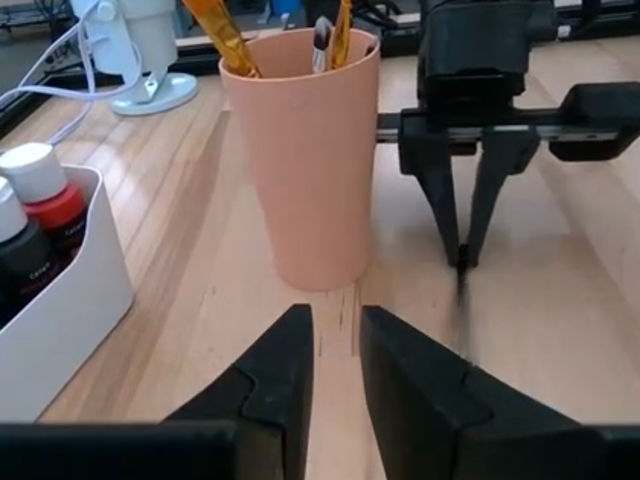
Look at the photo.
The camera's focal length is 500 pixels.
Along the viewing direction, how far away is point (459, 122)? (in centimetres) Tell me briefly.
From the viewpoint of this photo, point (459, 122) is 28.9 cm away.

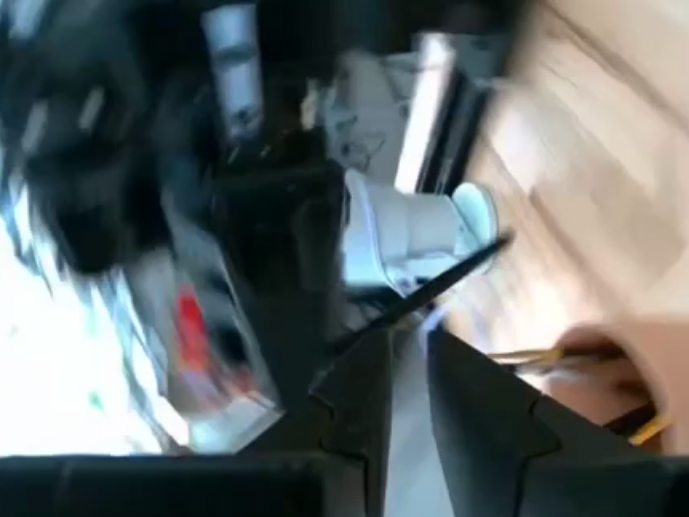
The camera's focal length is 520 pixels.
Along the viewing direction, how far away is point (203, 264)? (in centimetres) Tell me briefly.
From the viewpoint of this photo, point (203, 264) is 18.6 cm away.

